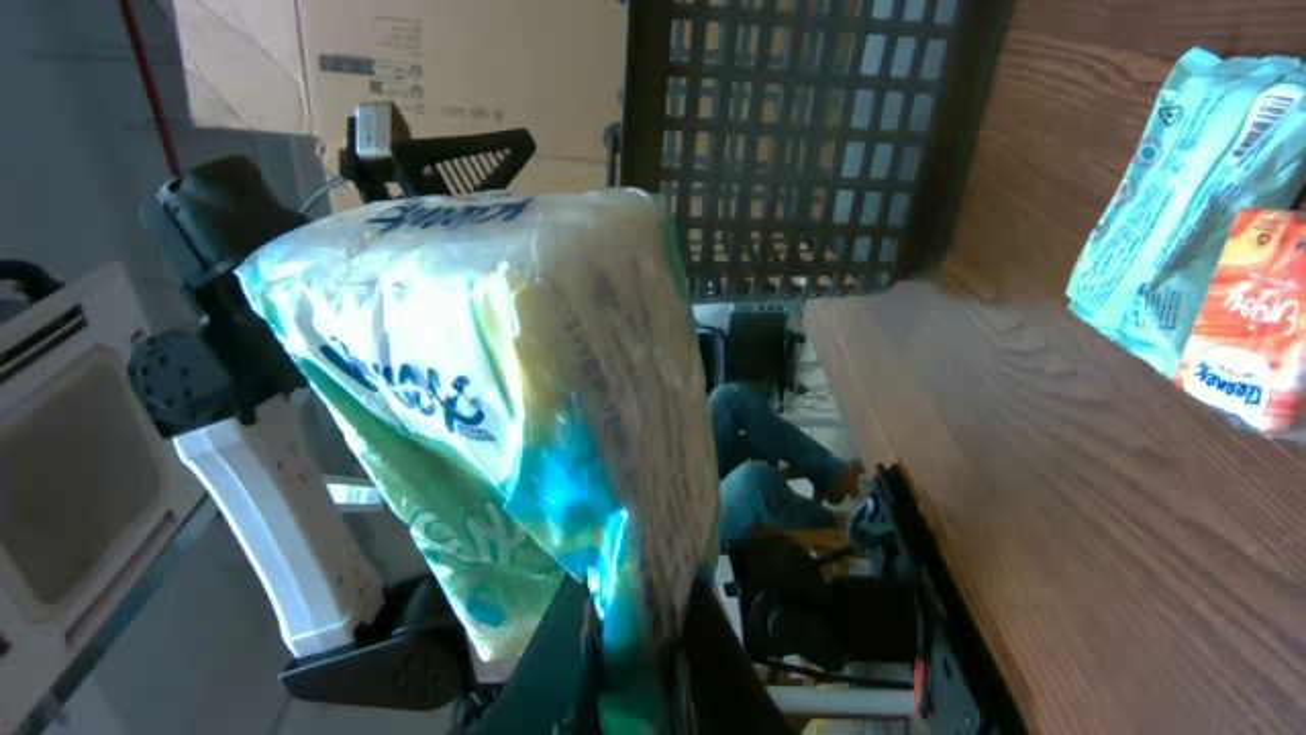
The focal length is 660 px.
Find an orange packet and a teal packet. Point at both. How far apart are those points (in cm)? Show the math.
Orange packet: at (1239, 370), depth ≈ 24.5 cm
Teal packet: at (1221, 145), depth ≈ 26.5 cm
Offset in the image plane ≈ 9.1 cm
Depth offset = 26.5 − 24.5 = 2.0 cm
Total distance = √(offset in the image plane² + depth offset²) = √(9.1² + 2.0²) = 9.3 cm
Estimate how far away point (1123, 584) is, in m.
0.329
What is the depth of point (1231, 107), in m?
0.263
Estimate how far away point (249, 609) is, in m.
4.163
